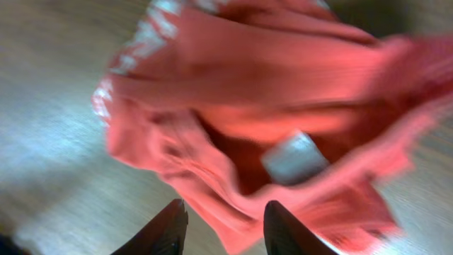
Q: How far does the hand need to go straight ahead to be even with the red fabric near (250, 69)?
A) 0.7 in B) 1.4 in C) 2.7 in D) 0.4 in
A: C
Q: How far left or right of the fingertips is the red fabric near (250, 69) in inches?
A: 0.6 in right
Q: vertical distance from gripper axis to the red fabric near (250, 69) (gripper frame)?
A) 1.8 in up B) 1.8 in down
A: A
